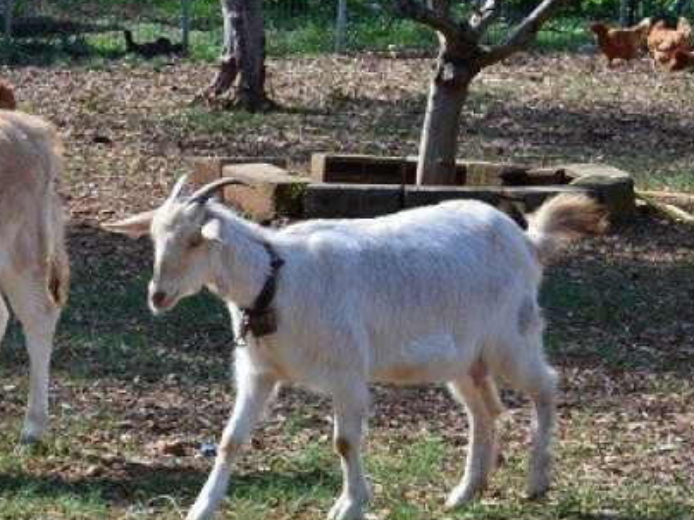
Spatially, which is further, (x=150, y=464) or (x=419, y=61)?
(x=419, y=61)

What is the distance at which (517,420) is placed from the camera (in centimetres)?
975

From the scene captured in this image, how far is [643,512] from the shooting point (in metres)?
8.19

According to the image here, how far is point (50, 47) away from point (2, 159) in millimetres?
15441

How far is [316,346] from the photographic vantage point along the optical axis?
7668 mm

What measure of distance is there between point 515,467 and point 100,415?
5.96 ft

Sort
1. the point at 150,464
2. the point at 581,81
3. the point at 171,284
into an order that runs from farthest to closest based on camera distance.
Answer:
the point at 581,81 > the point at 150,464 > the point at 171,284

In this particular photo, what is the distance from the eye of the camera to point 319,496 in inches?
322

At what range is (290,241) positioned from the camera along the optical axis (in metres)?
7.78

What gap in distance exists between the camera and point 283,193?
13.6 m

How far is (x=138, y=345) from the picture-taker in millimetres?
10818

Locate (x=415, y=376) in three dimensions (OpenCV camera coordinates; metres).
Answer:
(0.24, 0.40, 7.91)

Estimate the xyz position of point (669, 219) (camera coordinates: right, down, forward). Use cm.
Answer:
(210, -26, 1485)

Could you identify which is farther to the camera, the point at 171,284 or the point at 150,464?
the point at 150,464

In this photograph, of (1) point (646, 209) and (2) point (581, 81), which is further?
(2) point (581, 81)

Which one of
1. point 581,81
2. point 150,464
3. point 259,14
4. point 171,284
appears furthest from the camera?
point 581,81

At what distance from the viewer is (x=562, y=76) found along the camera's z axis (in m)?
24.3

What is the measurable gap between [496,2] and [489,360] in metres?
6.67

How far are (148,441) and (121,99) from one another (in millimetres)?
11303

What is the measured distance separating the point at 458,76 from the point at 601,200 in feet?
3.87

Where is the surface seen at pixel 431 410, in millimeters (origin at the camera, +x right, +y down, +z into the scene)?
(366, 652, 9941)

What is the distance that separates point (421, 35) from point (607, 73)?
3638mm

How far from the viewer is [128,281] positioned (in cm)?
1235
